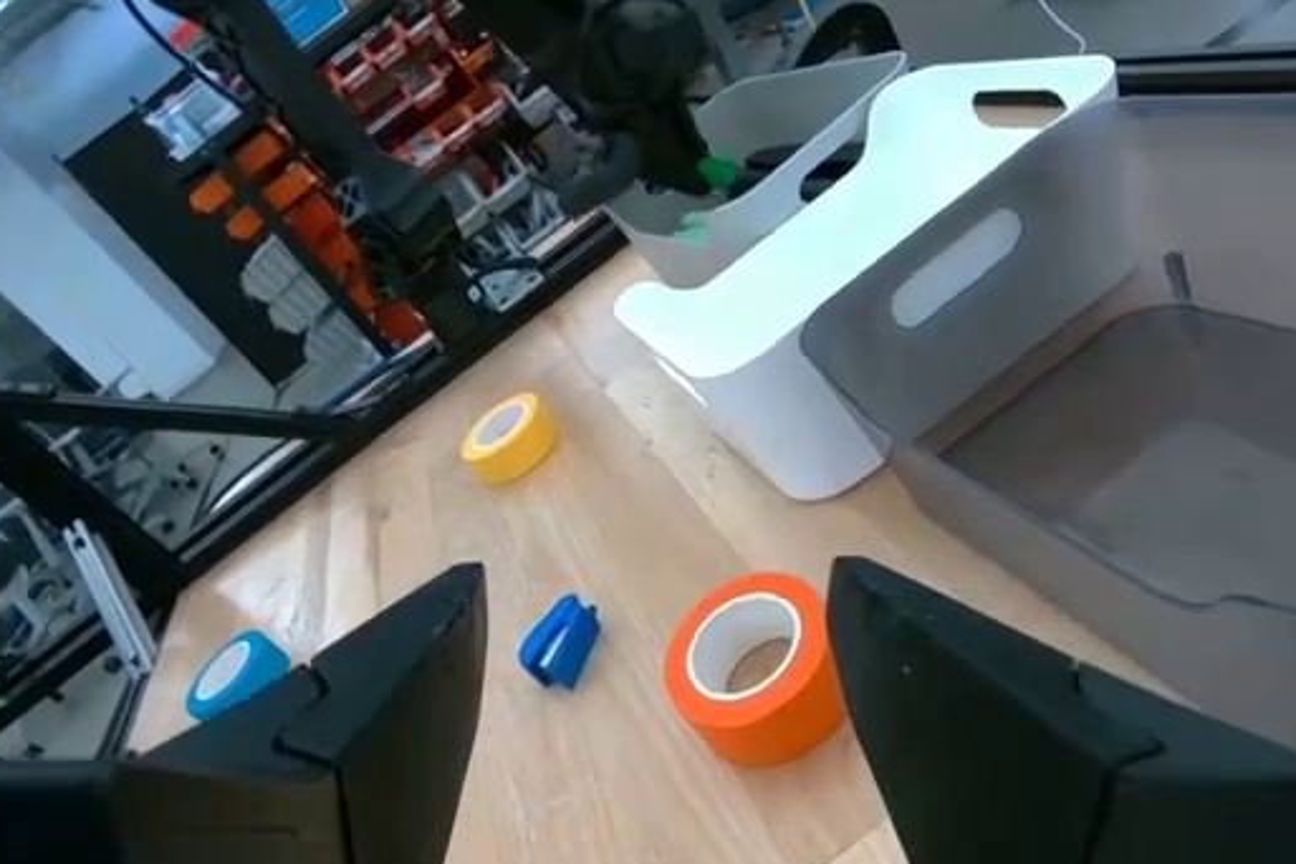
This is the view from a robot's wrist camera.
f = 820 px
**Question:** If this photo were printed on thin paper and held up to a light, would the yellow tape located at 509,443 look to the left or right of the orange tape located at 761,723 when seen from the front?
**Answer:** Left

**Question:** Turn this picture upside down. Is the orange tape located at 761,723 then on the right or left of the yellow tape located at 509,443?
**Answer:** Left

